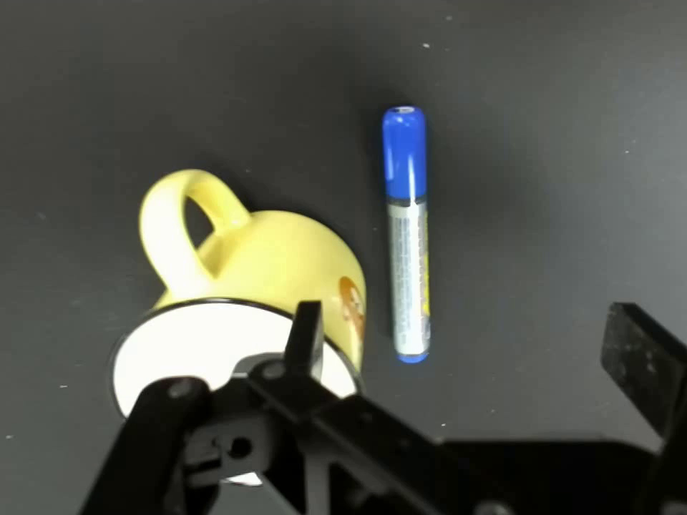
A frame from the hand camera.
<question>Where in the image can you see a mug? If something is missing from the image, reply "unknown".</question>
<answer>x=280, y=261</answer>
